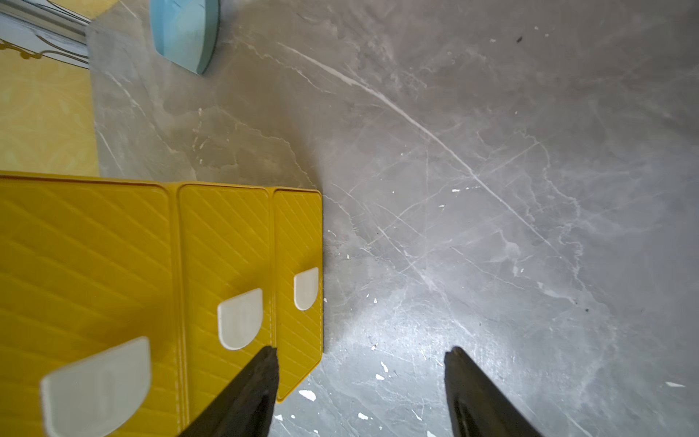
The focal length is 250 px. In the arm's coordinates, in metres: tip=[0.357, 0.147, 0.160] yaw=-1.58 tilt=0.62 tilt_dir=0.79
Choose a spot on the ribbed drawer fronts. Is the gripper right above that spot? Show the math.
Ribbed drawer fronts: at (94, 246)
Going straight down, the gripper lands at: (432, 270)
Offset right in the picture ~ -0.125 m
Offset up in the picture ~ 0.037 m
Picture right, in the arm's axes = (cos(yaw), sin(yaw)) = (cos(-1.58), sin(-1.58)) = (-0.009, -1.000)
Picture up, in the arm's axes = (-sin(yaw), cos(yaw)) = (1.000, -0.009)
Move = offset right * picture right + offset up * picture up = -0.125 * (-0.009, -1.000) + 0.037 * (1.000, -0.009) = (0.038, 0.125) m
New position = tip + move = (0.357, 0.147) + (0.038, 0.125) = (0.395, 0.272) m
Distance to move = sqrt(0.038**2 + 0.125**2) = 0.131 m
Lined up (within 0.02 m)? 0.131 >= 0.02, so no
